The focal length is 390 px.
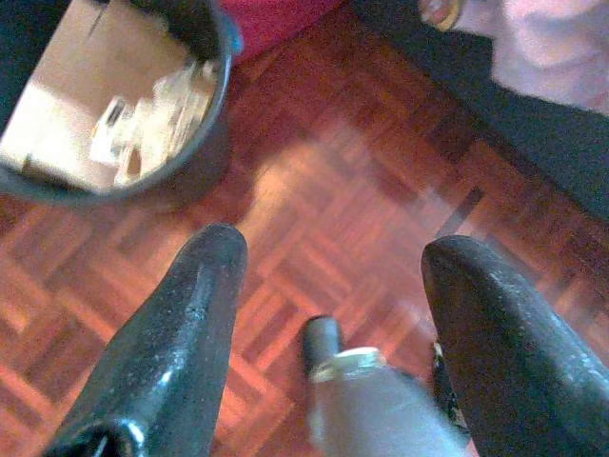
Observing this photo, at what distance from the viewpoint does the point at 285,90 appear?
27.20 inches

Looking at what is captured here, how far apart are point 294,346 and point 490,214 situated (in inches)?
16.45

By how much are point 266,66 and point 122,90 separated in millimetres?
277

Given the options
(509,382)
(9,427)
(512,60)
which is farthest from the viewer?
(9,427)

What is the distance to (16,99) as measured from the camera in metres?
0.466

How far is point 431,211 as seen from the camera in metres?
0.675

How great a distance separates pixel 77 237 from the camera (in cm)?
66.2

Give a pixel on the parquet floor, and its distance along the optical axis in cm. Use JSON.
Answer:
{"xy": [382, 161], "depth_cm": 68.2}

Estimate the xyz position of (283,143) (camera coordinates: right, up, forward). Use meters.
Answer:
(-0.040, 0.153, 0.683)

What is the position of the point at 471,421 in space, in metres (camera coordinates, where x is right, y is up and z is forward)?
(0.033, -0.039, 0.076)

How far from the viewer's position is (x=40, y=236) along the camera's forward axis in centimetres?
66.1

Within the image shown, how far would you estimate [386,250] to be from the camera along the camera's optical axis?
0.665 metres

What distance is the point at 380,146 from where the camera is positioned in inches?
26.96

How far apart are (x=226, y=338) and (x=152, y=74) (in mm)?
532

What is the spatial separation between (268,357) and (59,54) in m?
0.529

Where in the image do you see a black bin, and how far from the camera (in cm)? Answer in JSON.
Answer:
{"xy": [181, 132], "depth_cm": 49.4}

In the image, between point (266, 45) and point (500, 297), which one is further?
point (266, 45)

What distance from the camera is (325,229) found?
66.8 cm

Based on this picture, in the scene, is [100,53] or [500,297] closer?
[500,297]
